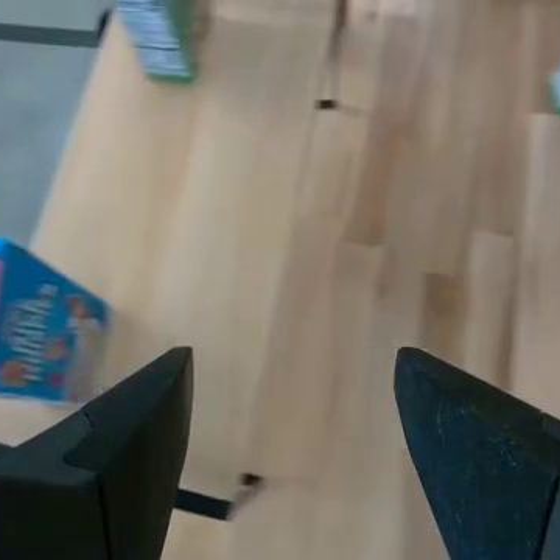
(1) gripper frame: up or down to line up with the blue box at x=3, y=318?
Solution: down
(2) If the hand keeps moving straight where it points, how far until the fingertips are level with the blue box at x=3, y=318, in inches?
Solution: about 5.2in
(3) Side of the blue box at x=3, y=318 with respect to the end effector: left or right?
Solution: left
